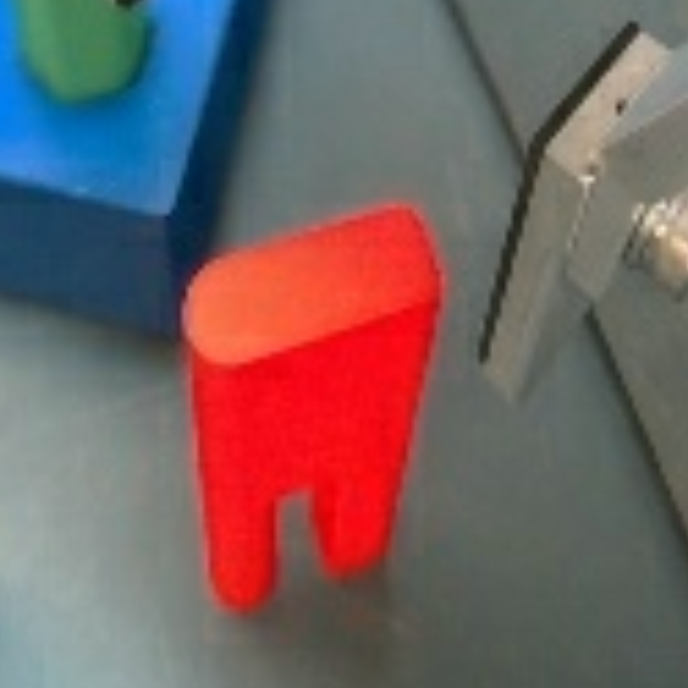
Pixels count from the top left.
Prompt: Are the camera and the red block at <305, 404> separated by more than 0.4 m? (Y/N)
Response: N

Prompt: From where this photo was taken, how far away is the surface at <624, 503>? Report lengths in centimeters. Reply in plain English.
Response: In camera coordinates, the surface at <624, 503> has a depth of 27 cm.

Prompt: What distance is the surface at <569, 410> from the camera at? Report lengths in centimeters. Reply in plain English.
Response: The surface at <569, 410> appears at a camera distance of 28 cm.

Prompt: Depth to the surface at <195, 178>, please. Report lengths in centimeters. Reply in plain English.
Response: In this image, the depth of the surface at <195, 178> is roughly 27 cm.

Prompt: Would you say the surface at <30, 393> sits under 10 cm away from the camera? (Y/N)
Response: N

